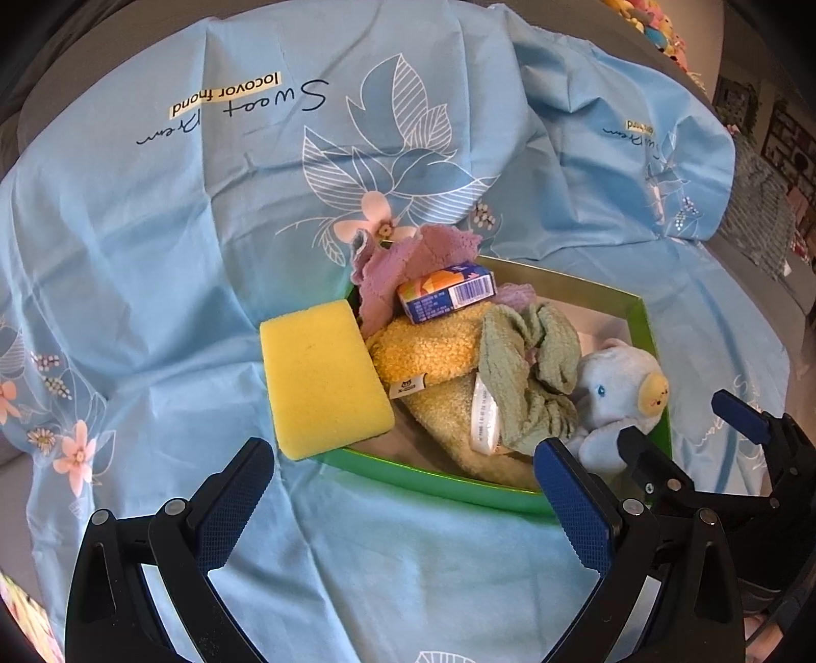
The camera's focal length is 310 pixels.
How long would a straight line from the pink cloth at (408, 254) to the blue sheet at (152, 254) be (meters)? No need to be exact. 0.23m
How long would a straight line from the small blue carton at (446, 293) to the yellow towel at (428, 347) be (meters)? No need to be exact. 0.06m
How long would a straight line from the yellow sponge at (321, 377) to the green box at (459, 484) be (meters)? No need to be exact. 0.10m
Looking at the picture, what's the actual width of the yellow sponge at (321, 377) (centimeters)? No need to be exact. 6cm
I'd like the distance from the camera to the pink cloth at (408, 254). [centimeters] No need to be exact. 23cm
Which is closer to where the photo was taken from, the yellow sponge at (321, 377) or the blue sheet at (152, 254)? the yellow sponge
